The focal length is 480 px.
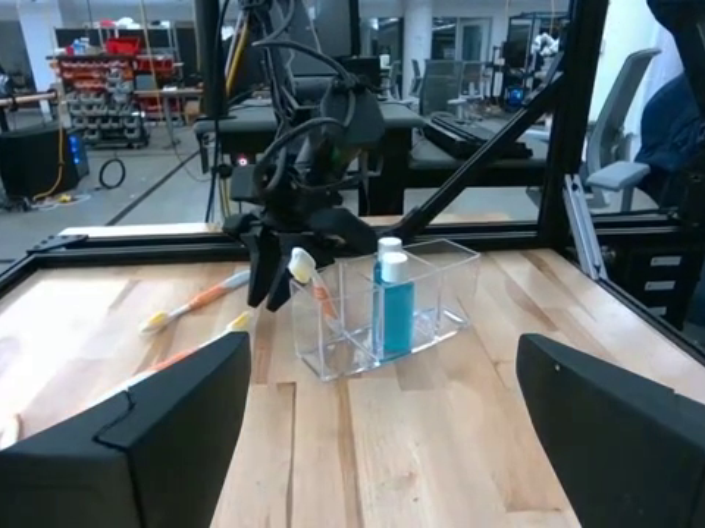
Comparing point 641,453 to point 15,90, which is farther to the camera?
point 15,90

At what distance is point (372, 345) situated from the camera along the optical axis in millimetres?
436

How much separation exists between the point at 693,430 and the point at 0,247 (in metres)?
3.753

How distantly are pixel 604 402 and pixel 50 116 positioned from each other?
5.354 m

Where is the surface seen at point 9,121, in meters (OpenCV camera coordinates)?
(-3.028, -1.264, 4.098)

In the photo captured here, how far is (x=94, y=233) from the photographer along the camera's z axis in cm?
72.0

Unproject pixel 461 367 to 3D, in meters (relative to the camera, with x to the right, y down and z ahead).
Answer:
(0.097, 0.092, 0.423)

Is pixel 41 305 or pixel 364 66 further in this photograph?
pixel 364 66

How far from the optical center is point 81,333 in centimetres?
47.8

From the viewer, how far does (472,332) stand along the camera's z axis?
1.569 ft

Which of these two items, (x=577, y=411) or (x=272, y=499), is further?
(x=272, y=499)

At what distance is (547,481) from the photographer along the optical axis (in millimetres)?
308

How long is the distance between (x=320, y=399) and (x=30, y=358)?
11.17 inches

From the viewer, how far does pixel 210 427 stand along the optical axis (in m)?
0.082

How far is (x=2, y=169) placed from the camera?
3464 millimetres

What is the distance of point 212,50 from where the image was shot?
2.962 feet

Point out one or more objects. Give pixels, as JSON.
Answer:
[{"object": "clear holder", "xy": [385, 311]}]

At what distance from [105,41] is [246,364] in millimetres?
5087
